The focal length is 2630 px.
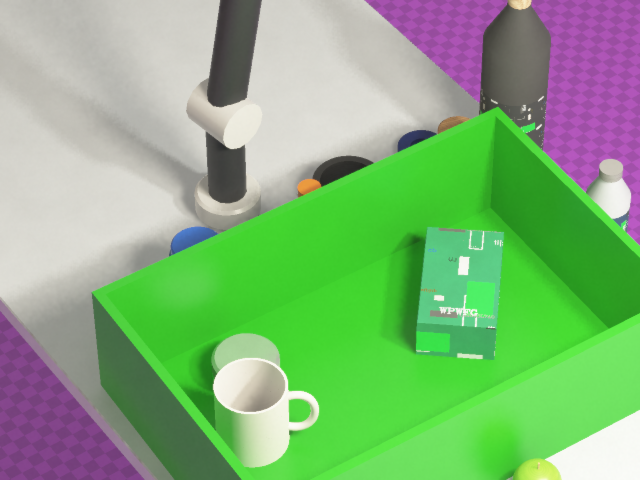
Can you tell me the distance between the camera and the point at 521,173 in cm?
338.3

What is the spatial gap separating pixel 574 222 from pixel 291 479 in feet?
1.61

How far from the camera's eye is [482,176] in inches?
135.70

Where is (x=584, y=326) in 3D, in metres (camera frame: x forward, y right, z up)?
(3.350, 0.337, -0.110)

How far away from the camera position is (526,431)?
3.14m

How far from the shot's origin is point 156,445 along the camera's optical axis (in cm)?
319.0

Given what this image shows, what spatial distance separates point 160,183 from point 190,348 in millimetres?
307

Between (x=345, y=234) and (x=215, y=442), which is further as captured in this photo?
(x=345, y=234)

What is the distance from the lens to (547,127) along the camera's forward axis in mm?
4542

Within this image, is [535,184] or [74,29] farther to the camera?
[74,29]

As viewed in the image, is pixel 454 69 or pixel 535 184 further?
pixel 454 69

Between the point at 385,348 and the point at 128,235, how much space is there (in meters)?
0.39

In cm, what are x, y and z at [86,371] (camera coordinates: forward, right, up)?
(330.6, -29.3, -16.5)

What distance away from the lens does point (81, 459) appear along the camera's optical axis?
4030 mm

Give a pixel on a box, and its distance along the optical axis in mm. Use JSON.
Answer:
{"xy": [459, 293], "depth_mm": 3308}

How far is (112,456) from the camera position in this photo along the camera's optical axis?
4.03 m

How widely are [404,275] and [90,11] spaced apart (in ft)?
2.26

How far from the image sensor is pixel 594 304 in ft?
11.01
